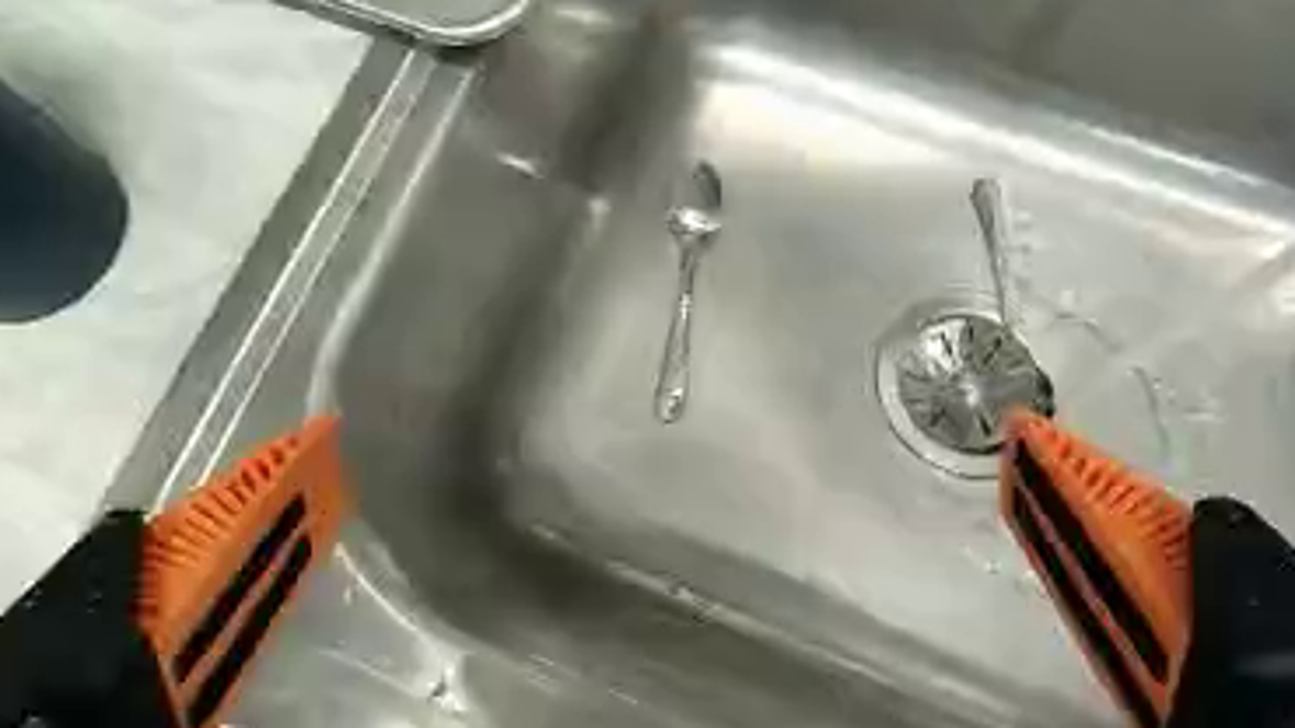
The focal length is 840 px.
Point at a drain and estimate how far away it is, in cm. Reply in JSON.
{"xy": [957, 365], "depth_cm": 51.0}
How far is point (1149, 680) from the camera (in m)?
0.125
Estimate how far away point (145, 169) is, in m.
0.325
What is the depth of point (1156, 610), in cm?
12.3
